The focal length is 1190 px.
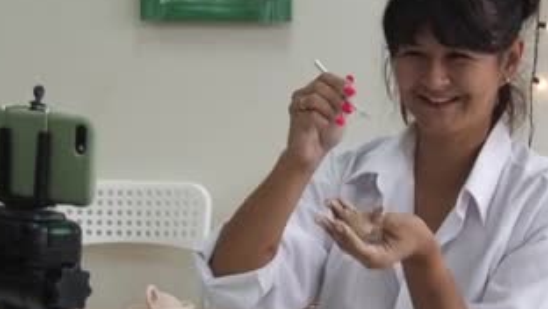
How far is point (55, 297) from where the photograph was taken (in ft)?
2.16

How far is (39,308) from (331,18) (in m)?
2.27

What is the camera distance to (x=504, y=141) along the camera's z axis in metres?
1.71

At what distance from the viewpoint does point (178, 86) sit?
118 inches

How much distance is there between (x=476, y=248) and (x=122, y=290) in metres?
1.61

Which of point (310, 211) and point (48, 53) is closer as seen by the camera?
point (310, 211)

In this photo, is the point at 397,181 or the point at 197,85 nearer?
the point at 397,181

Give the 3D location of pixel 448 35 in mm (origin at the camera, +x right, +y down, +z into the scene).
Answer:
(230, -156, 1565)

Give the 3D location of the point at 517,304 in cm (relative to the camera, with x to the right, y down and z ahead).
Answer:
(31, 19, 153)

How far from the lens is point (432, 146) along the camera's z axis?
68.6 inches

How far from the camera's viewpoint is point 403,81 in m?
1.62

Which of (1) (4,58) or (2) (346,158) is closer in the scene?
(2) (346,158)

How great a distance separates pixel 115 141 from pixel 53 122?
242cm

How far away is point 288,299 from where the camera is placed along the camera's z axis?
1.71 meters

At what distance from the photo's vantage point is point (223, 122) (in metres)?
2.98

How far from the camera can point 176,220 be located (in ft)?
9.54

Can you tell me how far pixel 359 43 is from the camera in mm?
2877

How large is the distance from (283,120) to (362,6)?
0.34 m

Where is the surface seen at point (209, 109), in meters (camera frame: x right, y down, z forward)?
(-0.16, -0.11, 2.98)

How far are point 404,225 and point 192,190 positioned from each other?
5.00 ft

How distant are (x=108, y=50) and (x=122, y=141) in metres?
0.23
